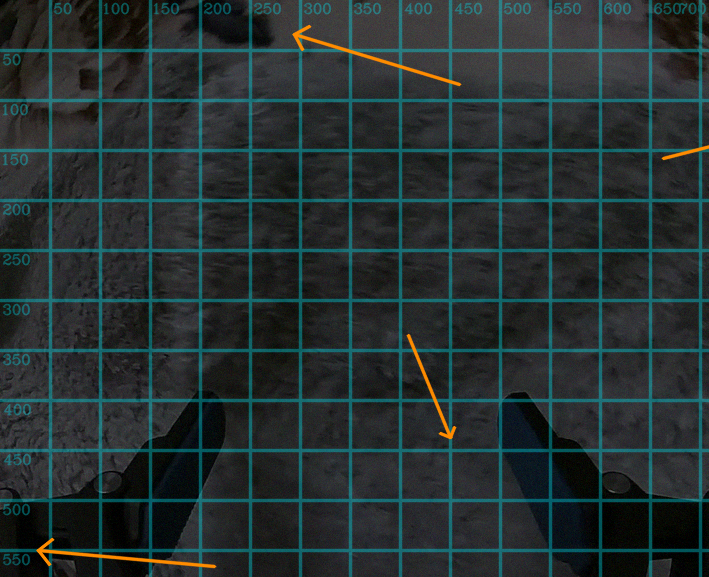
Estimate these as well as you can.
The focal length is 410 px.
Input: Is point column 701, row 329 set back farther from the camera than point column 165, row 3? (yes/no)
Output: no
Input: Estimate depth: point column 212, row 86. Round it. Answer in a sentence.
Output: The depth is 14 centimeters.
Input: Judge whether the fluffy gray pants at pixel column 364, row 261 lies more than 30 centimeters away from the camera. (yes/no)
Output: no
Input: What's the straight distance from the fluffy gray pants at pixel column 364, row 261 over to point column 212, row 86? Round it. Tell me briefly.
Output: approx 9 centimeters
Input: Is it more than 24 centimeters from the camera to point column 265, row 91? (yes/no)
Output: no
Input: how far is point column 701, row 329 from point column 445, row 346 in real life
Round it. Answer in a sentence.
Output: That's roughly 11 centimeters.
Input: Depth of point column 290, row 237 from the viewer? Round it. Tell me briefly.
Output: Roughly 14 centimeters.
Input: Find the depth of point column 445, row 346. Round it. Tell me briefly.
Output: 14 centimeters, roughly.
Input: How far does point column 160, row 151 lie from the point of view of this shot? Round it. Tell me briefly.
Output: 15 centimeters from the camera.
